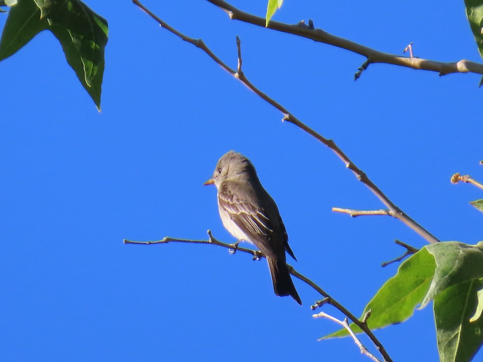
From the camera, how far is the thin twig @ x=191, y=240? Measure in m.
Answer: 0.888
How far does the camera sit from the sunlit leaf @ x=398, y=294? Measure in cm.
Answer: 70.7
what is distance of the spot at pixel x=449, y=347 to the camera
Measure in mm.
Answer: 653
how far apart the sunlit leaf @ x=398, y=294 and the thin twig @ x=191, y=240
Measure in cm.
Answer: 23.9
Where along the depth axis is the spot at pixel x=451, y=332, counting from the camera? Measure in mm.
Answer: 657
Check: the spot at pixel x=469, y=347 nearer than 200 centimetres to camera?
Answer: Yes.
